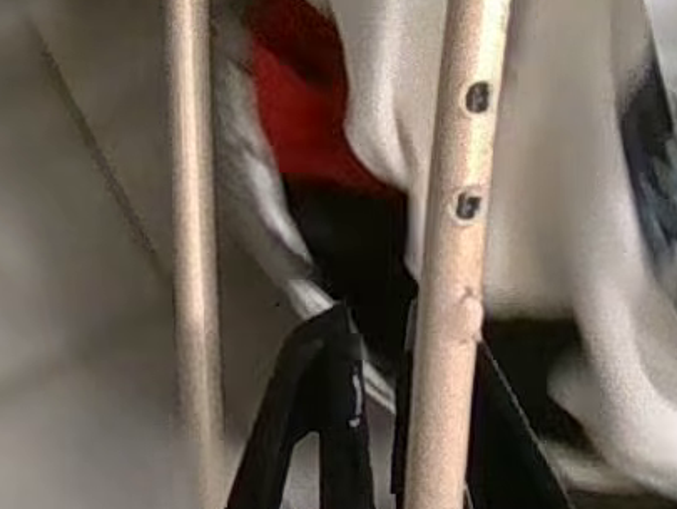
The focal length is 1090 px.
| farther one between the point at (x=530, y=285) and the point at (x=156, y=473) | The point at (x=156, y=473). |
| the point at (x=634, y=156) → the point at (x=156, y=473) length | 45.2cm. |
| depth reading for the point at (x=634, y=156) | 42.7cm. |
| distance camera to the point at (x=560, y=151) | 43.0cm. |
